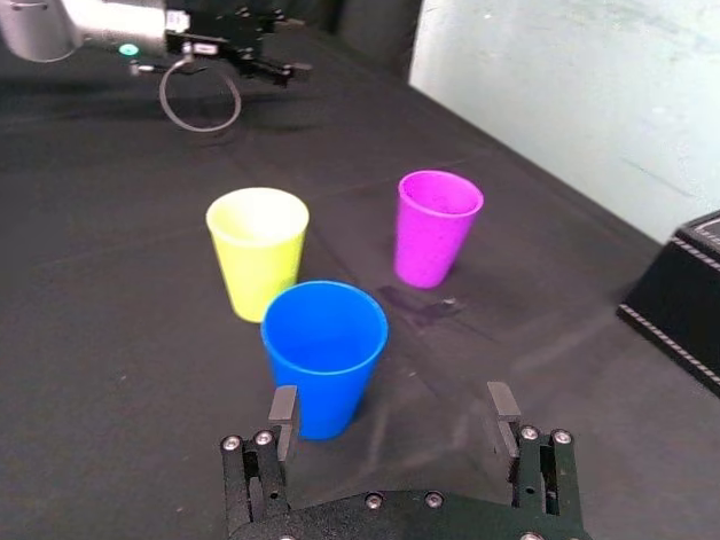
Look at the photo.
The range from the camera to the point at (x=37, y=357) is 29.0 centimeters.
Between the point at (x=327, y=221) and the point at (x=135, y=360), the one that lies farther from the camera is the point at (x=327, y=221).
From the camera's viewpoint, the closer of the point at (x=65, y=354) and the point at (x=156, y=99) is the point at (x=65, y=354).
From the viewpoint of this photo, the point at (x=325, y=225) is 43.4 centimeters away.
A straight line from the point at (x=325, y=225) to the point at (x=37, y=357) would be 24.8 centimeters long.
